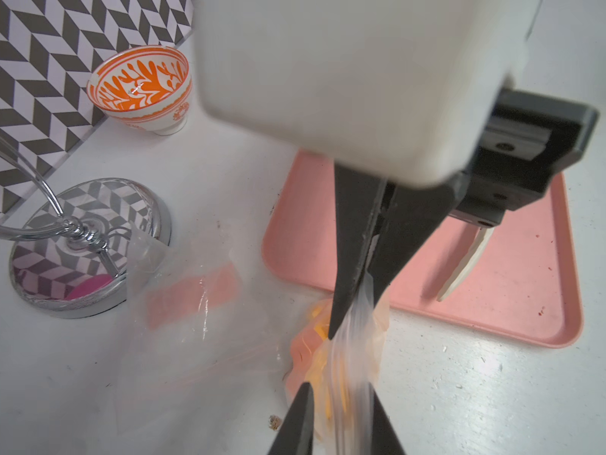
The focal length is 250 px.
**What depth would a depth sensor at the camera report for the orange-patterned bowl at x=141, y=91? Roughly is fine. Tell me briefly.**
38 centimetres or so.

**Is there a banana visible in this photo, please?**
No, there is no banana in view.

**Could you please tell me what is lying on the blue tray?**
The tray is pink, not blue.

**What depth does the camera see the chrome stand at x=89, y=244 at? Roughly is fine. Tell me briefly.**
28 centimetres, roughly.

**Is the camera more than 51 centimetres away from point x=254, y=396?**
No.

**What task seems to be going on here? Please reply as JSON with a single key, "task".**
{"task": "handling a clear plastic bag with a gripper"}

**Q: distance between the orange-patterned bowl at x=141, y=91 and the chrome stand at x=89, y=244? Roughly is fine. Tell me briefly.**
approx 21 centimetres

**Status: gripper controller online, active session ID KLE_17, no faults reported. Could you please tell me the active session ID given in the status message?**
The active session ID is KLE_17.

